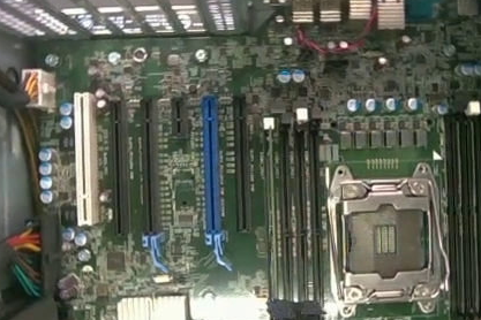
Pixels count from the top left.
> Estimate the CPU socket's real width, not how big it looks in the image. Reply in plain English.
Width-wise, the CPU socket comes in at 75 millimeters.
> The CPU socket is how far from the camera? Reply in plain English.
The picture puts the CPU socket at a depth of 311 millimeters.
